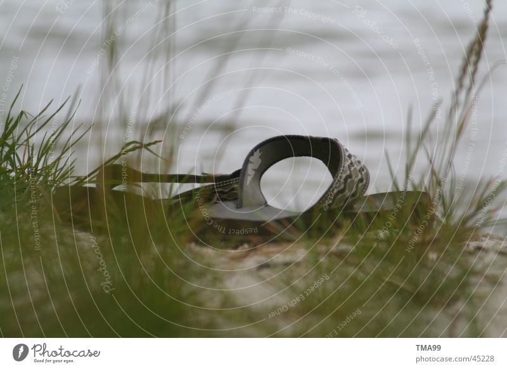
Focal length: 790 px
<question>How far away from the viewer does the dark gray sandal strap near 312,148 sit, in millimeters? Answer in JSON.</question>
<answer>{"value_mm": 609}</answer>
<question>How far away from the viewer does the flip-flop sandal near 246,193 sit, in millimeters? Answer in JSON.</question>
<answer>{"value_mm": 599}</answer>
